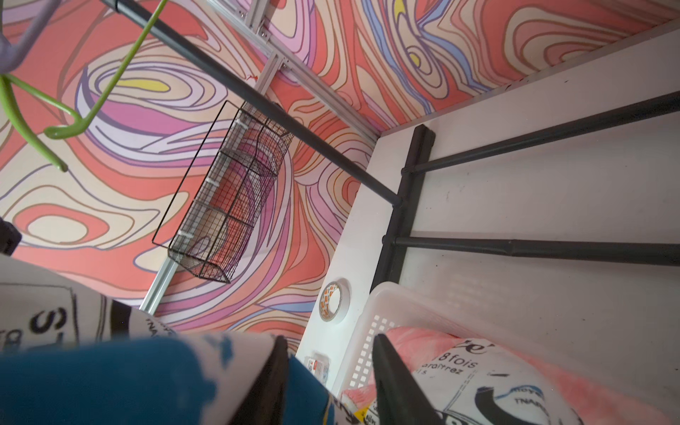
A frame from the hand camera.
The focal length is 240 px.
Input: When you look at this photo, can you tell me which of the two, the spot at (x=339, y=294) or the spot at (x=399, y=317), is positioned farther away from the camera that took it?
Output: The spot at (x=339, y=294).
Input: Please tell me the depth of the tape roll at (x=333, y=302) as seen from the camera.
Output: 23.5 inches.
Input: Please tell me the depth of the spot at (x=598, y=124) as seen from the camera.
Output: 11.6 inches.
